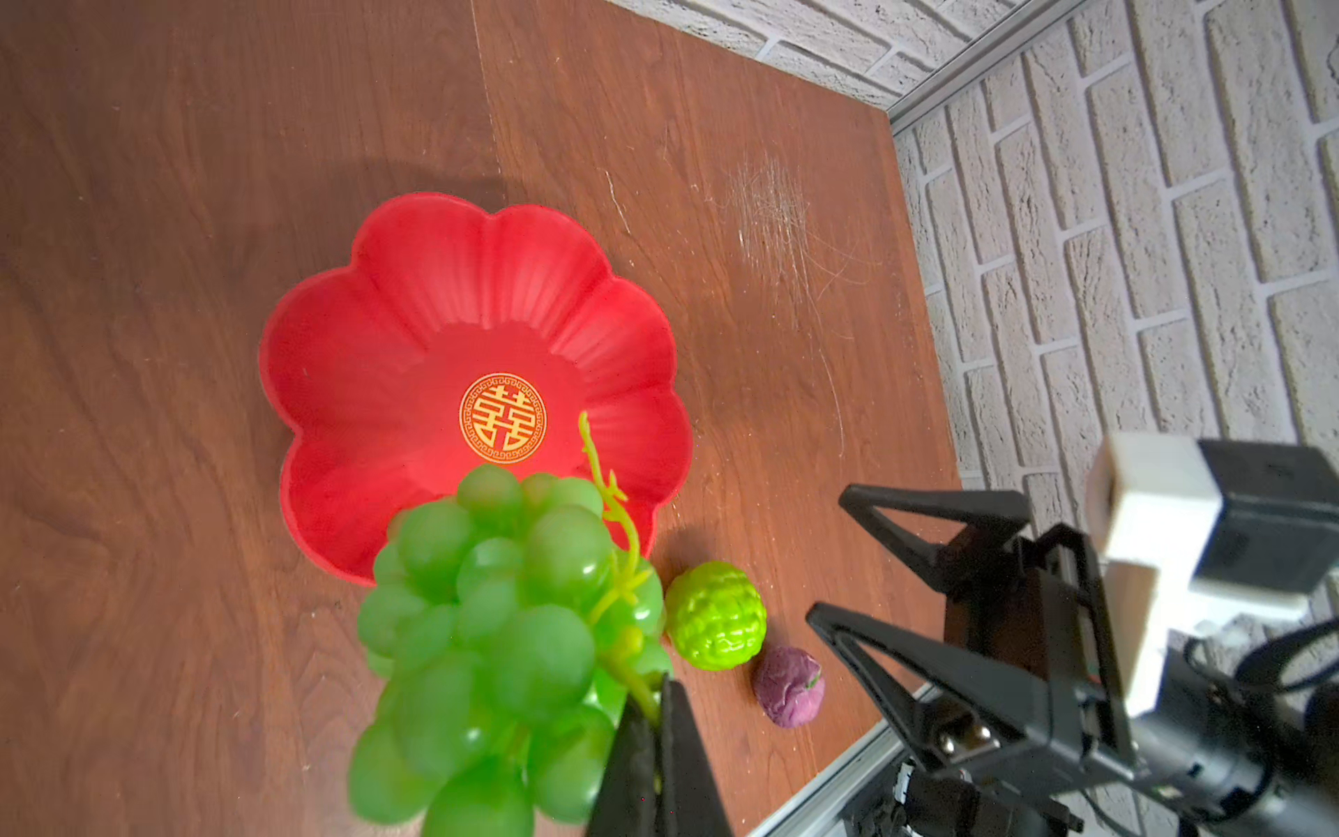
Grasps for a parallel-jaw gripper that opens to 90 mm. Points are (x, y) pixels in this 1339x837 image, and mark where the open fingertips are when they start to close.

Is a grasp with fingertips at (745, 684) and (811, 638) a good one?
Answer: Yes

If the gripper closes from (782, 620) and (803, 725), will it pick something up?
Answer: Yes

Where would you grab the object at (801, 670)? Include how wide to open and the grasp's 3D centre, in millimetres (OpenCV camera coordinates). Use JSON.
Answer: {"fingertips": [[770, 737], [793, 633]], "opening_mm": 80, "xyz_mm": [106, 207, 411]}

